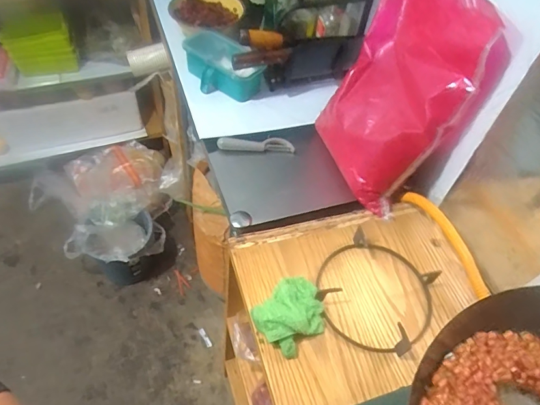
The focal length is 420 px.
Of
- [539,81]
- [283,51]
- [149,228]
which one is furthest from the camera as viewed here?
[149,228]

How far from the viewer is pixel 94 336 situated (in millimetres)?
1411

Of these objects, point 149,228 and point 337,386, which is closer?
point 337,386

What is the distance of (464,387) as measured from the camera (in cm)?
40.1

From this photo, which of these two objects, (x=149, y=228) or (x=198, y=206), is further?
(x=149, y=228)

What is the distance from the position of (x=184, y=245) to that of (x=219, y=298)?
279mm

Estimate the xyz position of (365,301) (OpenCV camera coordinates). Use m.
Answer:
(0.153, 0.160, 0.682)

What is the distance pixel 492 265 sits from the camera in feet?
2.225

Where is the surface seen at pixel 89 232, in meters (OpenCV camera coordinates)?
(-0.544, 0.091, 1.253)

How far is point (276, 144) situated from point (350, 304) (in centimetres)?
37.5

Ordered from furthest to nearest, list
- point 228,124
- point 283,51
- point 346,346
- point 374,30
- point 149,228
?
point 149,228 > point 228,124 > point 283,51 > point 374,30 > point 346,346

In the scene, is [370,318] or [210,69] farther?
[210,69]

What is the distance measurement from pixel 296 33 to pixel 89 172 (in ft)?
3.521

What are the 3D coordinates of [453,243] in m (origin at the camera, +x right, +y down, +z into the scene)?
(0.318, 0.072, 0.742)

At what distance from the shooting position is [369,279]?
2.307 feet

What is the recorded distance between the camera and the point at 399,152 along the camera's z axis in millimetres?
722

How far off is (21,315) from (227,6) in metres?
1.219

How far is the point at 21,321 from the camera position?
1.414 metres

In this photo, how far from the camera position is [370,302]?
2.237 feet

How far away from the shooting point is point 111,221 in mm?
1290

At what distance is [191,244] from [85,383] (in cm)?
59.9

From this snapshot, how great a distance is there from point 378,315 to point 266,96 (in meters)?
0.555

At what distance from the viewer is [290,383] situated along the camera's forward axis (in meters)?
0.604
